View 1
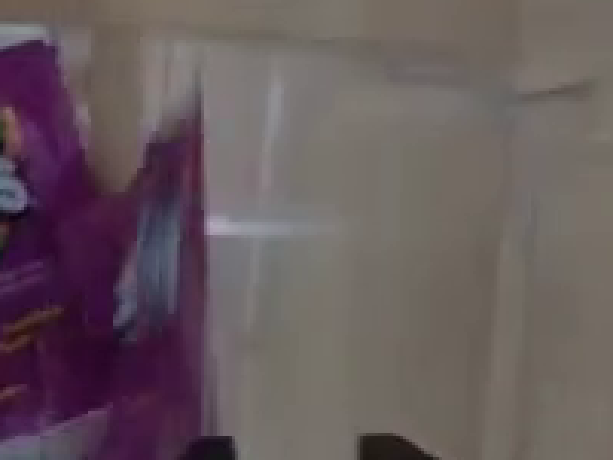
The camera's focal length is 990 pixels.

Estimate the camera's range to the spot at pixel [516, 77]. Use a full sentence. Looking through the camera, the spot at pixel [516, 77] is about 249 millimetres away.
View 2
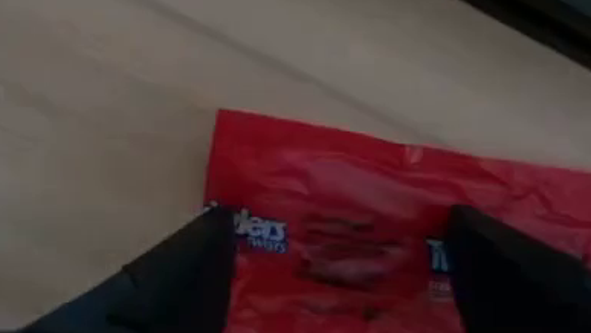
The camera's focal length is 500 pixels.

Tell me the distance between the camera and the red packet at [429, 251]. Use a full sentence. The camera is separated from the red packet at [429, 251] by 106 millimetres.
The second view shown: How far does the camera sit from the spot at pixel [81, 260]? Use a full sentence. From the lens, the spot at pixel [81, 260] is about 103 millimetres away.
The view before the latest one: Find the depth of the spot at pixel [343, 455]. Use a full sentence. The depth of the spot at pixel [343, 455] is 230 millimetres.
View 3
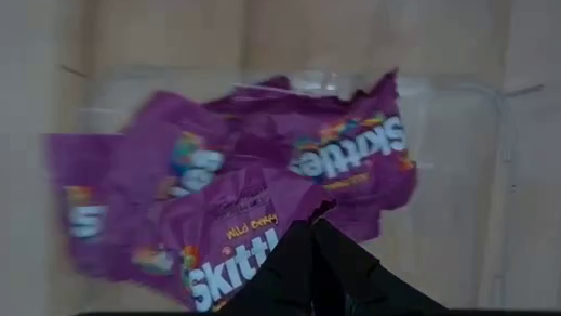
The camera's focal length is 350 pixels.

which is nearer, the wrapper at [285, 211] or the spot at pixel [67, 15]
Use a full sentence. Looking at the wrapper at [285, 211] and the spot at pixel [67, 15], what sits nearer the lens is the wrapper at [285, 211].
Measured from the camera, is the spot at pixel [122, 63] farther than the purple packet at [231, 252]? yes
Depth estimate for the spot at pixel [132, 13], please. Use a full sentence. The spot at pixel [132, 13] has a depth from the camera of 177 millimetres.
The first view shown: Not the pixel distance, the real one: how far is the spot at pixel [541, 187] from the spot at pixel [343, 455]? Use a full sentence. The Euclidean distance from the spot at pixel [541, 187] to the spot at pixel [343, 455] measures 83 millimetres.
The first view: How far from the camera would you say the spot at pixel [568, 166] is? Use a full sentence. The estimated depth of the spot at pixel [568, 166] from the camera is 257 millimetres.
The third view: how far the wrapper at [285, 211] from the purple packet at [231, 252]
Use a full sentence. The real-world distance between the wrapper at [285, 211] and the purple packet at [231, 252] is approximately 27 millimetres.
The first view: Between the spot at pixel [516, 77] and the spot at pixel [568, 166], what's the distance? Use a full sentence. The 3D distance between the spot at pixel [516, 77] and the spot at pixel [568, 166] comes to 27 millimetres.
